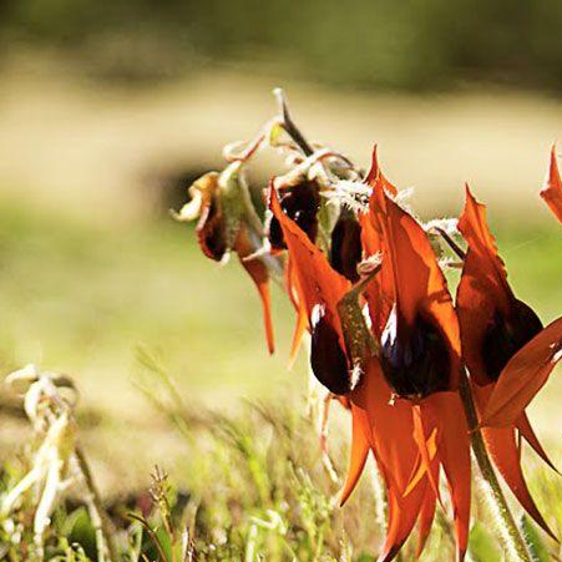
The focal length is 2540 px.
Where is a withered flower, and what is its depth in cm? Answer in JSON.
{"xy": [231, 229], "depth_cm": 61.0}
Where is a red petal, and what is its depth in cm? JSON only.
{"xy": [480, 284], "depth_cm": 53.5}
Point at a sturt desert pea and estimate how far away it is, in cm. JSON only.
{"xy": [414, 375], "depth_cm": 51.9}
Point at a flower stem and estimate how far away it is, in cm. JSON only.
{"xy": [495, 492], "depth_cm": 55.1}
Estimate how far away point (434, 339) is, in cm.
52.2
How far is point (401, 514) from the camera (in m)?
0.541
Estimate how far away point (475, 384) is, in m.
0.540
